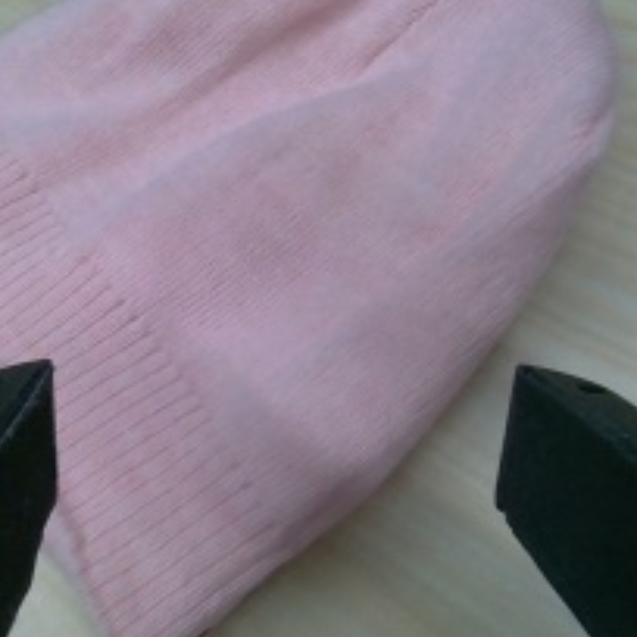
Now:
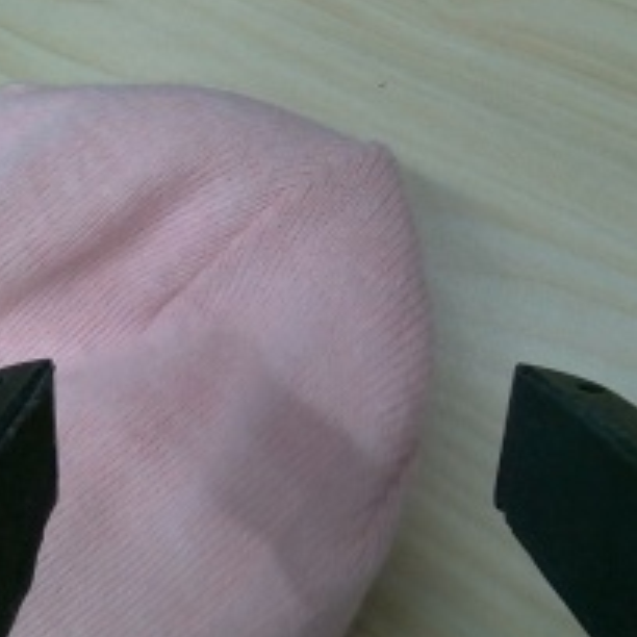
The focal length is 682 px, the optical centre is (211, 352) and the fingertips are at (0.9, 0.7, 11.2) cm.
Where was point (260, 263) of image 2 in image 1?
[464, 11]
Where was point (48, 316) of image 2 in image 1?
[273, 73]
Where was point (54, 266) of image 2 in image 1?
[292, 19]
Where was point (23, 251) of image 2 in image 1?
[272, 1]
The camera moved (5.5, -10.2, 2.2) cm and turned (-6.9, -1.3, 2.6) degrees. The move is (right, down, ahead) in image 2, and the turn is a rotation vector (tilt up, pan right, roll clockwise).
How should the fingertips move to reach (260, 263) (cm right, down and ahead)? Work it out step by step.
In image 1: (464, 11)
Lens distortion: small
Corrected for the turn = (464, 11) rotated by (6.9, 1.3, -2.6) degrees = (482, -115)
Shift in y = -115 - 263 = -378 px
Pixels from centre = -115 - 352 = -467 px
Depth = (focal length * move down - pixels from centre * move ahead) / shift = (682 * (-10.2) - (-467) * 2.2) / (-378) = (-6956.4 - (-1027.4)) / (-378) = -5929 / (-378) = 15.7 cm
Right of the camera = (x - centre x) * depth / focal length = (260 - 211) * 15.7 / 682 = 1.1 cm
Down from the camera = (y - centre y) * depth / focal length = (263 - 352) * 15.7 / 682 = -2.0 cm
Offset = (right, down, depth) - fingertips = (1.1, -2.0, 15.7) - (0.9, 0.7, 11.2) = (0.2, -2.7, 4.5) cm
Between the fingers? no
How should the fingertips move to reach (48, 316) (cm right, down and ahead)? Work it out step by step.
In image 1: (273, 73)
Lens distortion: small
Corrected for the turn = (273, 73) rotated by (6.9, 1.3, -2.6) degrees = (277, -32)
Shift in y = -32 - 316 = -348 px
Pixels from centre = -32 - 352 = -384 px
Depth = (focal length * move down - pixels from centre * move ahead) / shift = (682 * (-10.2) - (-384) * 2.2) / (-348) = (-6956.4 - (-844.8)) / (-348) = -6111.6 / (-348) = 17.6 cm
Right of the camera = (x - centre x) * depth / focal length = (48 - 211) * 17.6 / 682 = -4.2 cm
Down from the camera = (y - centre y) * depth / focal length = (316 - 352) * 17.6 / 682 = -0.9 cm
Offset = (right, down, depth) - fingertips = (-4.2, -0.9, 17.6) - (0.9, 0.7, 11.2) = (-5.1, -1.6, 6.4) cm
Between the fingers? no
